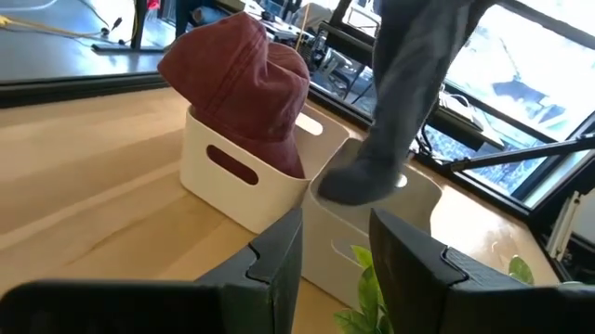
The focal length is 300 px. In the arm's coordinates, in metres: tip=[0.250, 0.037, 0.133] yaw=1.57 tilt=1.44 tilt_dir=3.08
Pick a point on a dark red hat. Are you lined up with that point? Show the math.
Dark red hat: pixel (247, 79)
Where the gripper would land if lowered straight down: below the picture
Offset right in the picture: about -0.057 m
Offset up in the picture: about 0.193 m
Picture right, in the arm's axes = (cos(yaw), sin(yaw)) = (cos(1.57), sin(1.57)) = (0.001, 1.000)
Picture up, in the arm's axes = (-sin(yaw), cos(yaw)) = (-1.000, 0.001)
Move = offset right * picture right + offset up * picture up = -0.057 * (0.001, 1.000) + 0.193 * (-1.000, 0.001) = (-0.193, -0.057) m
Goal = tip + move = (0.250, 0.037) + (-0.193, -0.057) = (0.057, -0.020) m
Distance to move = sqrt((-0.193)^2 + (-0.057)^2) = 0.201 m
Lined up (within 0.02 m)? 0.201 >= 0.02, so no
